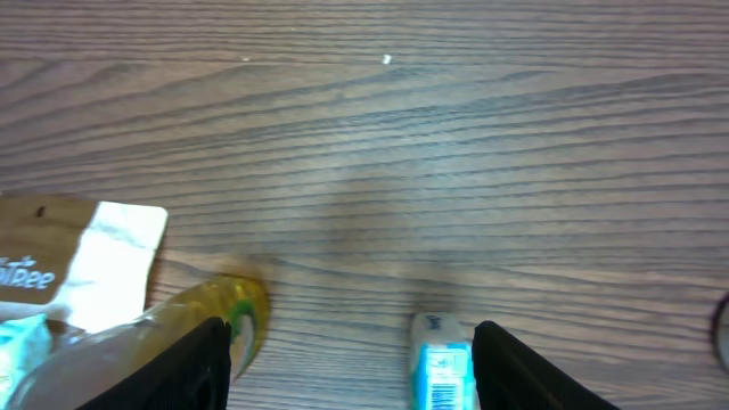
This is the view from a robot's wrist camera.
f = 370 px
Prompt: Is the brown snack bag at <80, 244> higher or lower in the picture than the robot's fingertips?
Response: higher

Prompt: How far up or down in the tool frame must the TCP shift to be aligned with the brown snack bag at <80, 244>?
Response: down by 4.2 cm

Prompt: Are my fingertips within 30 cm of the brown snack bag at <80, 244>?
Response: yes

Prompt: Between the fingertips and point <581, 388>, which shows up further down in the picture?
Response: point <581, 388>

